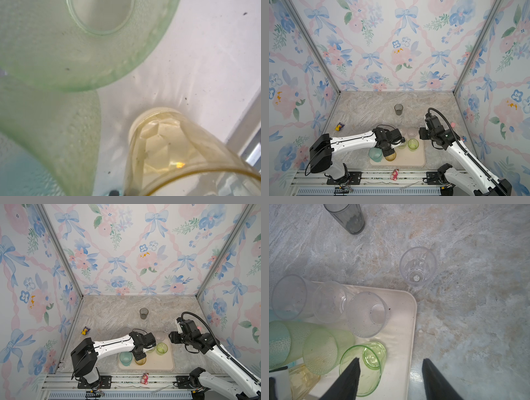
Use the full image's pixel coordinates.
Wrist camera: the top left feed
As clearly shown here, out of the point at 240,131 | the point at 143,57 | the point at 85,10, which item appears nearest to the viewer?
the point at 143,57

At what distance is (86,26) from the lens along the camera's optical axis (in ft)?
0.429

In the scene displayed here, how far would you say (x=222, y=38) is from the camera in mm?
131

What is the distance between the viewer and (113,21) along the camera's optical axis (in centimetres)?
12.9

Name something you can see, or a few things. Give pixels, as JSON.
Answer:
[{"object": "yellow glass", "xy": [175, 154]}]

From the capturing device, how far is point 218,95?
0.474ft

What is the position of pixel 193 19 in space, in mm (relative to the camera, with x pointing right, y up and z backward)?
(43, 51, -127)

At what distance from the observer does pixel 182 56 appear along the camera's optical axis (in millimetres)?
136

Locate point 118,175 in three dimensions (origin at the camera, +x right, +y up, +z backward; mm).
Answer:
(-11, -66, -172)

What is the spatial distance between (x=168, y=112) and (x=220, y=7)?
0.255ft

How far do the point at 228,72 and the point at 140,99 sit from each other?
6.8 cm

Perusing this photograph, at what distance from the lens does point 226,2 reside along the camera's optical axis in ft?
0.404

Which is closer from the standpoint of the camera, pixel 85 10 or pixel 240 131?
pixel 85 10

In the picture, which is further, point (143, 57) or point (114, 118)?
point (114, 118)

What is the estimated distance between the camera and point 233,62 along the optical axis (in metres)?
0.136

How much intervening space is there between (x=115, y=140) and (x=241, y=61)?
0.114m

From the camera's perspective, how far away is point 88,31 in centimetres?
13.1

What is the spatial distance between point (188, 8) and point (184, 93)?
57 millimetres
